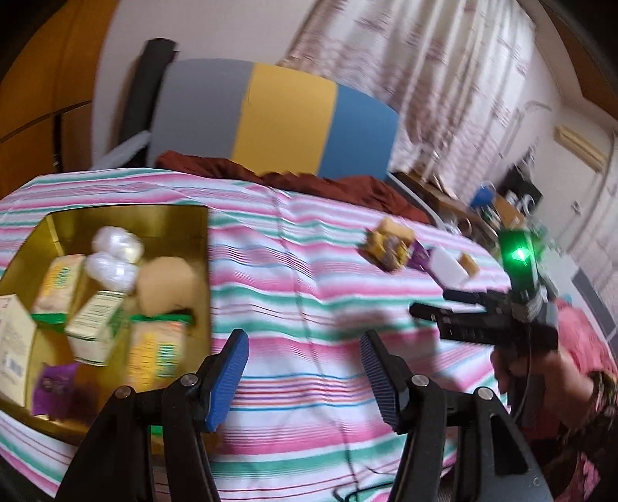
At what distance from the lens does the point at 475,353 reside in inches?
11.04

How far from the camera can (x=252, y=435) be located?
145 mm

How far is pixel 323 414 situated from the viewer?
172 millimetres

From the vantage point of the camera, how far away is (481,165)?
126.0 cm

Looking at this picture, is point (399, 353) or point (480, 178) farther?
point (480, 178)

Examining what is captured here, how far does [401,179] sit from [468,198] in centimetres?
77.6

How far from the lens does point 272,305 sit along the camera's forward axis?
0.25 metres

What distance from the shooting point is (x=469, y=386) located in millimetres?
231

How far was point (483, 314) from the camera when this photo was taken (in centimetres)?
15.4

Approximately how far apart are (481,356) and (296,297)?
0.31m

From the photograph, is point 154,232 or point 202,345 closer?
point 202,345

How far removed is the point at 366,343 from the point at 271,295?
16.4cm

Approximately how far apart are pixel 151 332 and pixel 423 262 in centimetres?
43.0

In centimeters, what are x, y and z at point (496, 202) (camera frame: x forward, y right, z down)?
(164.4, 183.5, -64.3)

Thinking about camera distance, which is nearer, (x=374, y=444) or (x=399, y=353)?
(x=374, y=444)

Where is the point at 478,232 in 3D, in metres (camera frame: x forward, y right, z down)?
(1.598, 1.475, -0.313)

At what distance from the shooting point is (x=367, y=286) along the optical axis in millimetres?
324

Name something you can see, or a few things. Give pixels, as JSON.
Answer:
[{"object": "gold tin", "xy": [201, 232]}]
